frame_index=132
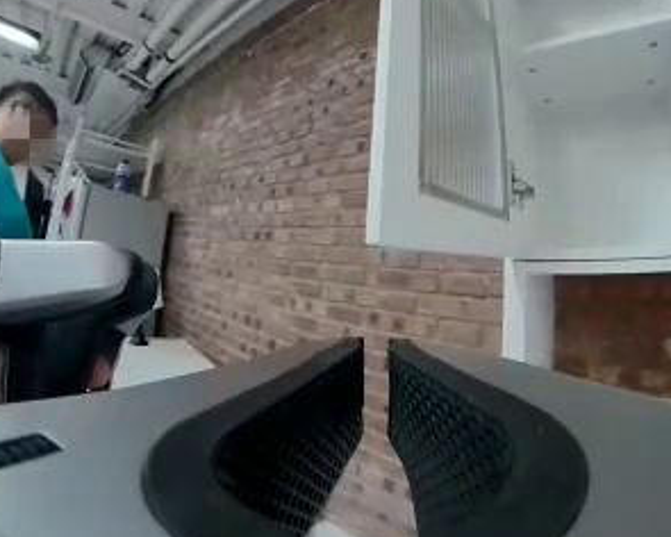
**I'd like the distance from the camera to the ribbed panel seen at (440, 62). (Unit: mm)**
283 mm

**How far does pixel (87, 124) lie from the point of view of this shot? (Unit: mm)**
3835 mm

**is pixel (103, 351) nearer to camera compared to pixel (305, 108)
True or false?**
true

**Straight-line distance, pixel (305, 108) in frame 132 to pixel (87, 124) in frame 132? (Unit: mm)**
4261 mm

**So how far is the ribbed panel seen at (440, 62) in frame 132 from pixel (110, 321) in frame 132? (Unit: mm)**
333 mm

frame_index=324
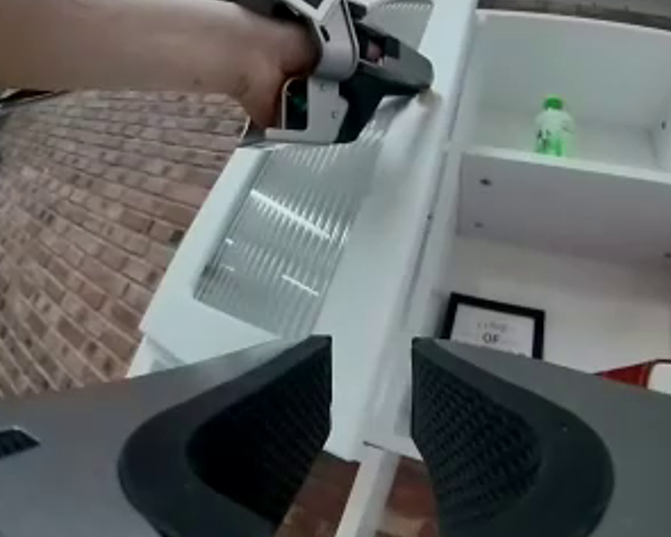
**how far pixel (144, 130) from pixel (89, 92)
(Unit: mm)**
732 mm

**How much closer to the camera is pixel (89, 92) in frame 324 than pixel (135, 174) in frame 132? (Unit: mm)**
1147 mm

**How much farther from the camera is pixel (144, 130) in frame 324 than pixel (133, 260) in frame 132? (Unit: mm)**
950 mm

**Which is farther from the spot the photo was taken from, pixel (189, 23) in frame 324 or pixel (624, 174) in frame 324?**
pixel (624, 174) in frame 324

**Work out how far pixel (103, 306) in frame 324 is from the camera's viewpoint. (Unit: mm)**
858 mm

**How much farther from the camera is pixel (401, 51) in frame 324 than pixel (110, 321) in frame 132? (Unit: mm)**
88 mm

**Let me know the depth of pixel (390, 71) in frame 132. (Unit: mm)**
231 mm

